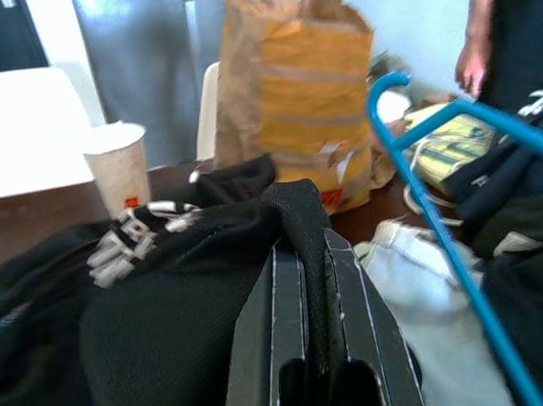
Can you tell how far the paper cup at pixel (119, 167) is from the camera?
48.2 cm
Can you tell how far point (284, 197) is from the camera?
10.7 cm
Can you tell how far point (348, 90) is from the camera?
36.1 cm
